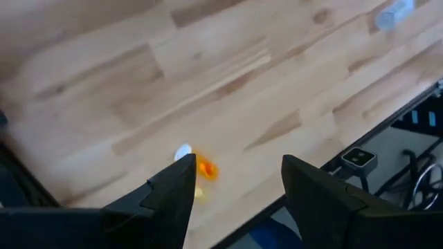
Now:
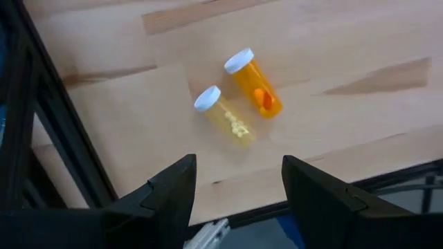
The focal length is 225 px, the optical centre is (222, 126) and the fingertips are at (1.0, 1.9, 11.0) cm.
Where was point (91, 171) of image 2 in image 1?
out of view
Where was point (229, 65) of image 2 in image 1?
[176, 156]
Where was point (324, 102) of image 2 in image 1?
[246, 154]
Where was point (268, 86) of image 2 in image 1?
[206, 161]
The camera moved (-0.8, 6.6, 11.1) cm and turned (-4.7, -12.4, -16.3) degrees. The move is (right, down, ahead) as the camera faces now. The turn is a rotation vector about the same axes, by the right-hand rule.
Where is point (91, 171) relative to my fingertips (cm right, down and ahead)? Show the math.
Same point in image 1: out of view, so can't triangulate
Depth by eye ≈ 23.8 cm
Right of the camera = (x - centre x) * depth / focal length = (91 - 222) * 23.8 / 225 = -13.9 cm
Down from the camera = (y - centre y) * depth / focal length = (171 - 126) * 23.8 / 225 = 4.8 cm
From the fingertips = (right, down, depth) - fingertips = (-13.9, 4.8, 23.8) - (1.0, 1.9, 11.0) = (-14.9, 2.9, 12.8) cm
Is that point where the fingertips would close? no
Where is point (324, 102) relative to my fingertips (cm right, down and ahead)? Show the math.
Same point in image 1: (246, 154)
Lens distortion: small
Without the rotation = (246, 154) rotated by (4.7, 12.4, 16.3) degrees = (289, 149)
Shift in y = 149 - 102 = 47 px
Pixels from centre = 149 - 126 = 23 px
Depth = (focal length * move down - pixels from centre * move ahead) / shift = (225 * 6.6 - 23 * 11.1) / 47 = (1485 - 255.3) / 47 = 1229.7 / 47 = 26.2 cm
Right of the camera = (x - centre x) * depth / focal length = (324 - 222) * 26.2 / 225 = 11.9 cm
Down from the camera = (y - centre y) * depth / focal length = (102 - 126) * 26.2 / 225 = -2.8 cm
From the fingertips = (right, down, depth) - fingertips = (11.9, -2.8, 26.2) - (1.0, 1.9, 11.0) = (10.9, -4.7, 15.2) cm
Is that point where the fingertips would close? no
